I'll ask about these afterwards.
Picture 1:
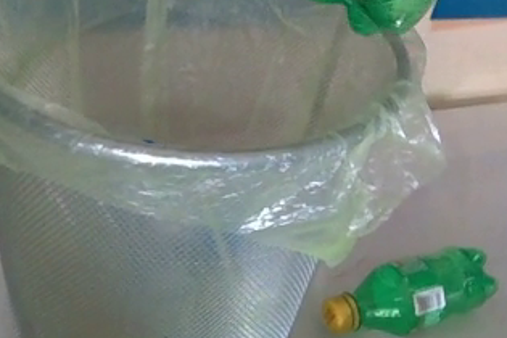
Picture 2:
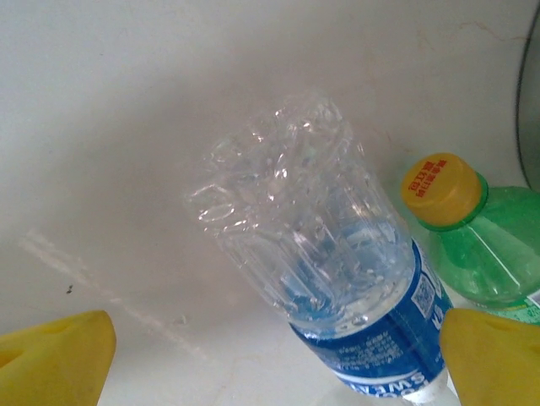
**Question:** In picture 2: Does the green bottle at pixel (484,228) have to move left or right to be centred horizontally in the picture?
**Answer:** Left

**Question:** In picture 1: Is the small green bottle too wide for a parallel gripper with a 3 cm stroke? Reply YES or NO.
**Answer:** YES

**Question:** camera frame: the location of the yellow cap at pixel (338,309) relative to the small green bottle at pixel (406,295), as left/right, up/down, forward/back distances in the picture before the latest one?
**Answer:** Left 5.7 cm / down 1.0 cm / back 0.6 cm

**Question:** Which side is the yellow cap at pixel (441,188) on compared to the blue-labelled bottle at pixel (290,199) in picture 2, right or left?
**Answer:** Right

